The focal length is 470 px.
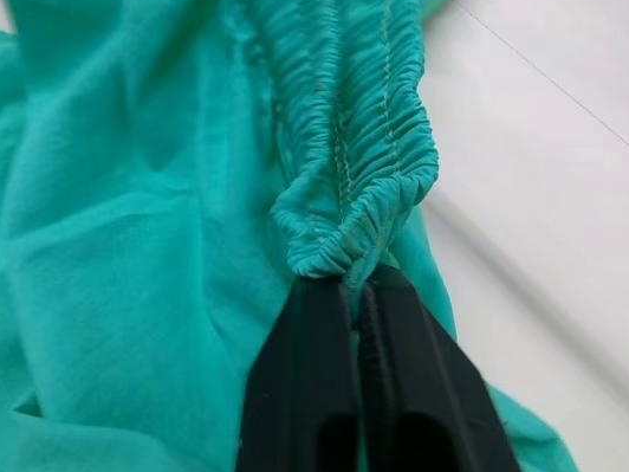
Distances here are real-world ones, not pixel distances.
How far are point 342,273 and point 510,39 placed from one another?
24.1 centimetres

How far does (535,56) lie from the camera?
0.259m

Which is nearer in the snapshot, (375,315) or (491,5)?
(375,315)

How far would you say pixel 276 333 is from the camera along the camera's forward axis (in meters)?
0.071

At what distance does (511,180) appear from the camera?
208 mm

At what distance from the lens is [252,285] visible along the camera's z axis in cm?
10.2

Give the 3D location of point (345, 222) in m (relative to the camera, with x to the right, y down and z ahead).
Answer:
(0.005, -0.002, 0.082)

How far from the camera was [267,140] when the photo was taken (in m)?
0.112

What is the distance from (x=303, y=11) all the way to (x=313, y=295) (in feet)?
0.223

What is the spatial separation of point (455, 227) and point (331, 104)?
0.114 m

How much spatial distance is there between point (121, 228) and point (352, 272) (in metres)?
0.062

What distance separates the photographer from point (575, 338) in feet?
0.580

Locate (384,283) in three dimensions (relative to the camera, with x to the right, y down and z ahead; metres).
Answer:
(0.011, 0.008, 0.076)

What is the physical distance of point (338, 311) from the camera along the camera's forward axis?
0.071 metres

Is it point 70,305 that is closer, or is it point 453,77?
point 70,305

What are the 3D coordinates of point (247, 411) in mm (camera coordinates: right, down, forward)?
(-9, 23, 62)

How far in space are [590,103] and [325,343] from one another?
249 mm

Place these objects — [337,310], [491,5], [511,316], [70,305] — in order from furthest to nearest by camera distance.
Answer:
[491,5] → [511,316] → [70,305] → [337,310]

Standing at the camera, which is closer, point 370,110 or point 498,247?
point 370,110

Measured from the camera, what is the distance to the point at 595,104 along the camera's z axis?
9.88 inches

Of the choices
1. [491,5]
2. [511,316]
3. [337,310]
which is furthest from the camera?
[491,5]

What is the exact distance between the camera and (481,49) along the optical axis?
0.253 meters

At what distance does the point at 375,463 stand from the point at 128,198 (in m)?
0.086
